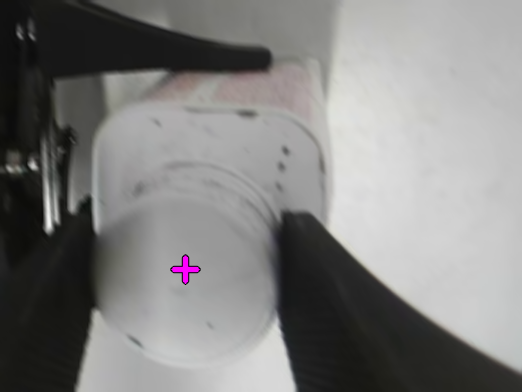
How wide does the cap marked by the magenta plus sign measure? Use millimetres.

35

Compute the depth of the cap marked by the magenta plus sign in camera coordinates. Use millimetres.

104

